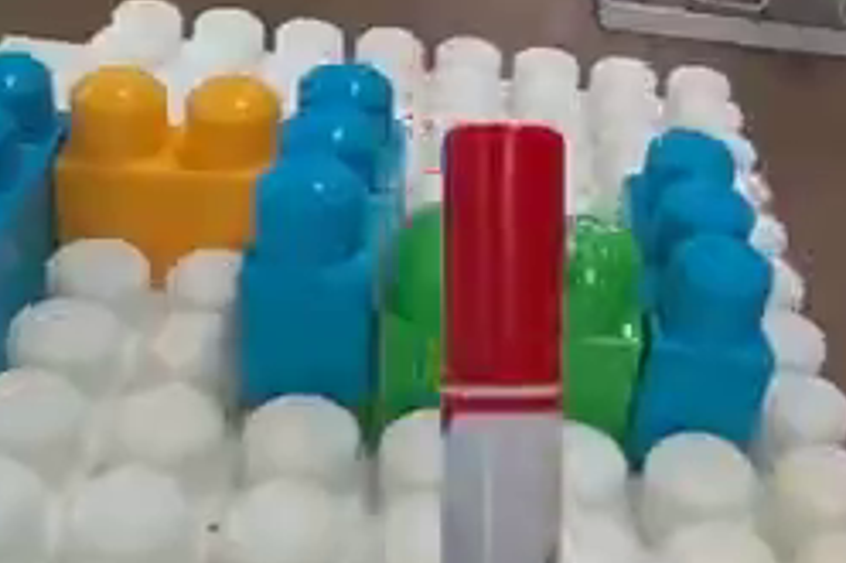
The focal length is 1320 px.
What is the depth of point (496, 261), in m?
0.129
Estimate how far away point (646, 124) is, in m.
0.497
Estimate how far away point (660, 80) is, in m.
0.638
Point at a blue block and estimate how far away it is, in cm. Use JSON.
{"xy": [707, 363], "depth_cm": 32.2}
